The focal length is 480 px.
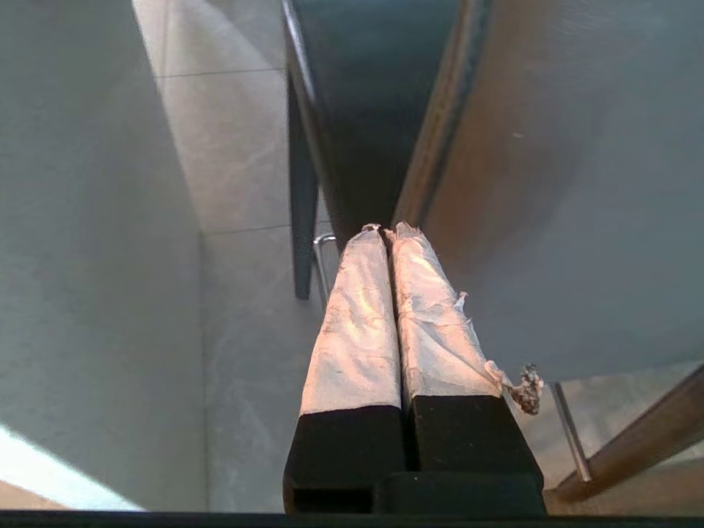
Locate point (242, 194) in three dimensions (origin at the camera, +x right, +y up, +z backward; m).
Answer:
(-0.249, 0.156, -1.072)

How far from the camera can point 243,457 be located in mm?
732

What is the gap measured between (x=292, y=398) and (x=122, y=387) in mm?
414

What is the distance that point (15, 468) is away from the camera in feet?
0.862

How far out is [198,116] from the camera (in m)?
1.226

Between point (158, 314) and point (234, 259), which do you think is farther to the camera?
point (234, 259)

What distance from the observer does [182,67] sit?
1.349 meters

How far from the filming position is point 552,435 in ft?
2.613

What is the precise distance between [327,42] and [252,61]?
109.7 centimetres

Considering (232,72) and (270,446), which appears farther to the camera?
(232,72)

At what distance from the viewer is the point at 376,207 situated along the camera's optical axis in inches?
12.32

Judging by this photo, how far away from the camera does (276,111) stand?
1.263 meters

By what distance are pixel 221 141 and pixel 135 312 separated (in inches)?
30.99

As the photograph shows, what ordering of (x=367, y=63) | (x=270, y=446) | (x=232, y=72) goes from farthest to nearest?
(x=232, y=72) > (x=270, y=446) > (x=367, y=63)

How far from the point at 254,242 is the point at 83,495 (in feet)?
2.244

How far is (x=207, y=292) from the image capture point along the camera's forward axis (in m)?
0.906

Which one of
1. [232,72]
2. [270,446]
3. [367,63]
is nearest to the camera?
[367,63]

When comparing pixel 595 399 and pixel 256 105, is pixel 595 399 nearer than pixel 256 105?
Yes

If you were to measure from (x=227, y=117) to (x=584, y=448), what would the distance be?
108.1 centimetres

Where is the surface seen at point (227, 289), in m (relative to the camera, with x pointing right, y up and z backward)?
(-0.242, -0.049, -0.916)

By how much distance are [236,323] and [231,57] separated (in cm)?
89.8

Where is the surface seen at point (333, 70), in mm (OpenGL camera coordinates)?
(-16, 158, -390)

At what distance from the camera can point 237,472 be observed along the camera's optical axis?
718mm
